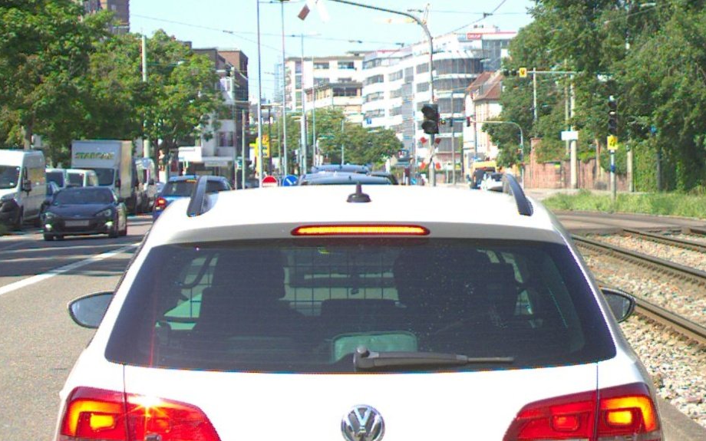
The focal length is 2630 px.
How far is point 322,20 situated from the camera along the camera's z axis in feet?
211

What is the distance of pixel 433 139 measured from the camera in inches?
2555

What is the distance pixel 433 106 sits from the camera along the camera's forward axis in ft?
212

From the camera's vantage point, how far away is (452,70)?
6455 cm

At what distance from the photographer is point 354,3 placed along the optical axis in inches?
2552

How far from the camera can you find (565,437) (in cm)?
622
